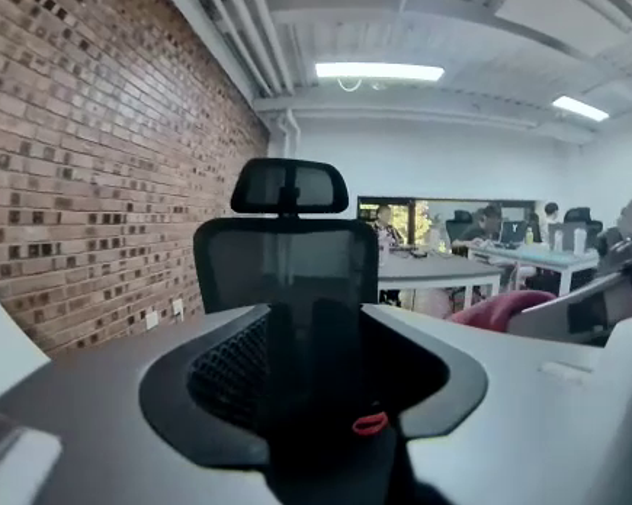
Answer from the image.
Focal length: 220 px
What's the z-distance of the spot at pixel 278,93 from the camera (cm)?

219 cm

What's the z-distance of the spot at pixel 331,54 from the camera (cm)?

182 cm

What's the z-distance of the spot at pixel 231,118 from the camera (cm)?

180 cm

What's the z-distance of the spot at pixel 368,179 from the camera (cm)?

289 cm

